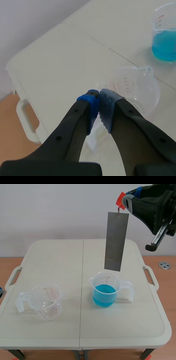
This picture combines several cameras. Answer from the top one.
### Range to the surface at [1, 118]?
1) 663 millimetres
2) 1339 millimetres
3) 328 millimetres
1

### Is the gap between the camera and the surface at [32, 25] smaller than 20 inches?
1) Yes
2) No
2

